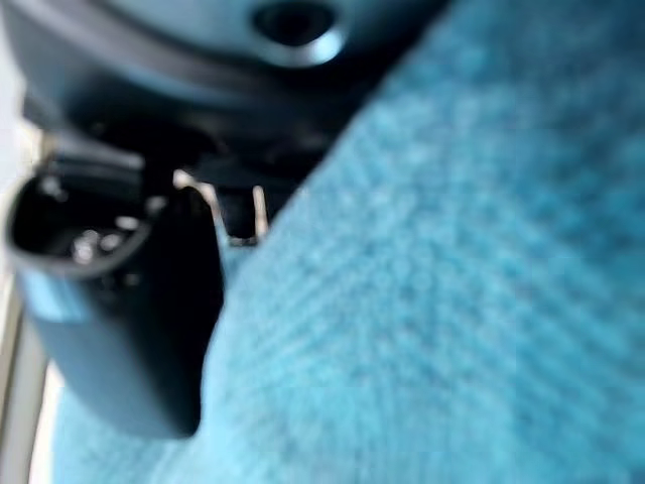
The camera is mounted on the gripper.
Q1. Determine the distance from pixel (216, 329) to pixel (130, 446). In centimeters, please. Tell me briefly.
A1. It comes to 4.0 centimetres.

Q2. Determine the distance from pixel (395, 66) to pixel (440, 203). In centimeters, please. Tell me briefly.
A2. It comes to 2.2 centimetres.

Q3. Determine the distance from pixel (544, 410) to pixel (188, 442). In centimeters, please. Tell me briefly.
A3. It comes to 7.3 centimetres.

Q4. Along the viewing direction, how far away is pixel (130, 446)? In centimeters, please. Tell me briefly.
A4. Estimated at 7.7 centimetres.

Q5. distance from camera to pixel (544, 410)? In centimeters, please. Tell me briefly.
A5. I'd say 4.1 centimetres.

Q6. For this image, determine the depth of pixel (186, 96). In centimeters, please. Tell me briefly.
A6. It's 4.8 centimetres away.

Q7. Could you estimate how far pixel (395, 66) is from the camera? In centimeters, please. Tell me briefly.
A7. The camera is 4.7 centimetres from pixel (395, 66).

